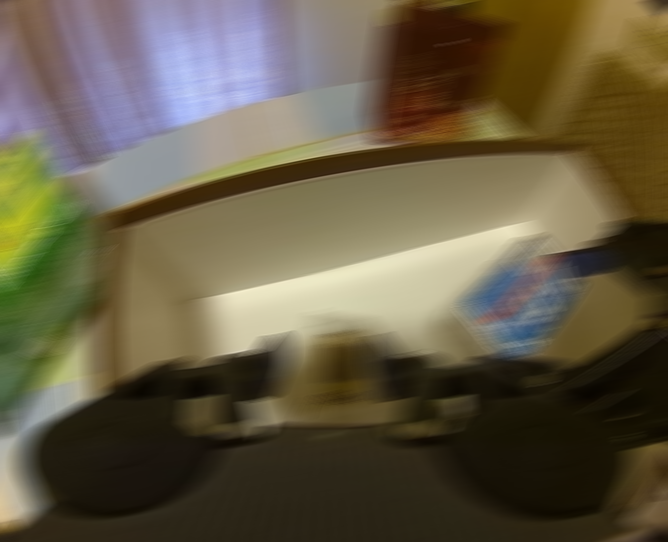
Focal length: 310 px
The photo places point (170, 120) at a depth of 43.1 inches.
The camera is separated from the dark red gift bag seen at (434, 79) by 9.8 inches.
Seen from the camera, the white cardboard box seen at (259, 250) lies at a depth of 7.8 inches.
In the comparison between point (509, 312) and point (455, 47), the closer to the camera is point (509, 312).
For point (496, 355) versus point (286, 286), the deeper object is point (286, 286).
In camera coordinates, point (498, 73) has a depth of 18.5 inches.
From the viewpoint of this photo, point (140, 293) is 6.0 inches away.
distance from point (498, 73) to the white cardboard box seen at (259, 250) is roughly 23.9 inches
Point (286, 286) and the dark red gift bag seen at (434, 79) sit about 9.4 inches from each other.
